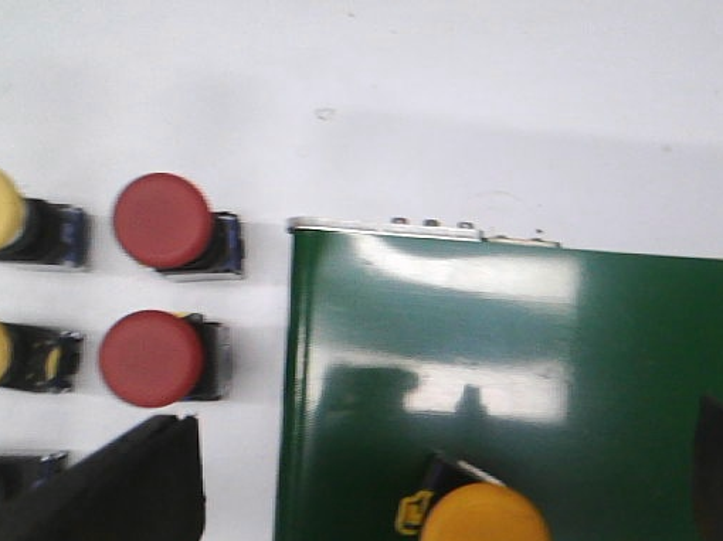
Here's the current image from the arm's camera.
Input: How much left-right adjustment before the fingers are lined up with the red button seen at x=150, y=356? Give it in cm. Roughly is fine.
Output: 11 left
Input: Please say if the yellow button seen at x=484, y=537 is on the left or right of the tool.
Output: right
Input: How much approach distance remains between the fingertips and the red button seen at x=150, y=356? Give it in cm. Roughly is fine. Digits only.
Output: 15
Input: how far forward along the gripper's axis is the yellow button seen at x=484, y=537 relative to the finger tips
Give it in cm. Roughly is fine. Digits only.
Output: 7
